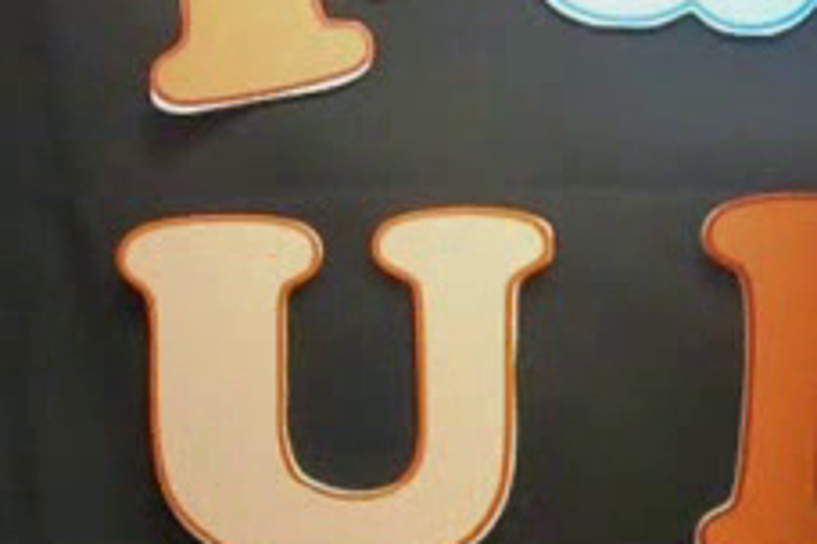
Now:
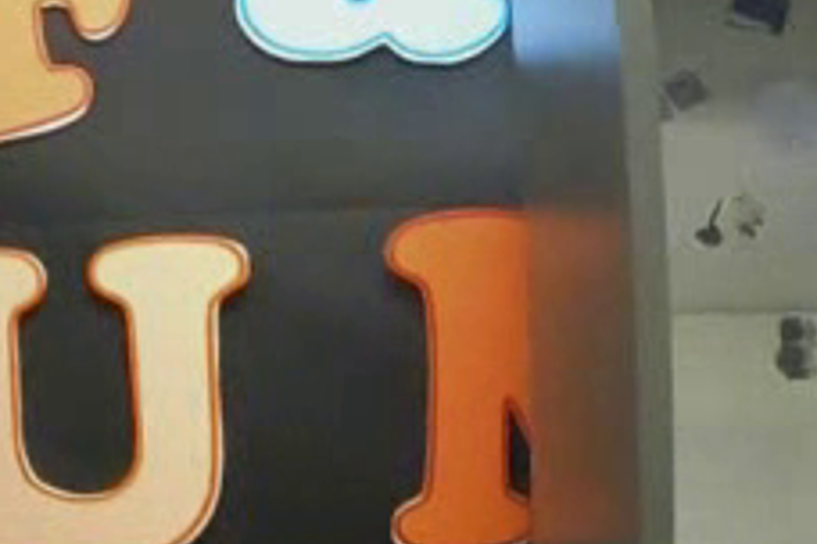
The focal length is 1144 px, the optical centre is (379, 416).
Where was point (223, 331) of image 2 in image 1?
[524, 313]
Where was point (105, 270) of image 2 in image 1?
[391, 243]
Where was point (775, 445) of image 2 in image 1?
out of view
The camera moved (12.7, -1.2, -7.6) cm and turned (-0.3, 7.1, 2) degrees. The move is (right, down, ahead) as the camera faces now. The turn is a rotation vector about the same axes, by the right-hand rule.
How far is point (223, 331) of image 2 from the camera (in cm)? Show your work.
In image 1: (524, 313)
Lens distortion: too large to triangulate
Depth: about 93.5 cm
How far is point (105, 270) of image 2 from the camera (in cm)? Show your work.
In image 1: (391, 243)
Lens distortion: too large to triangulate
Depth: about 92.5 cm
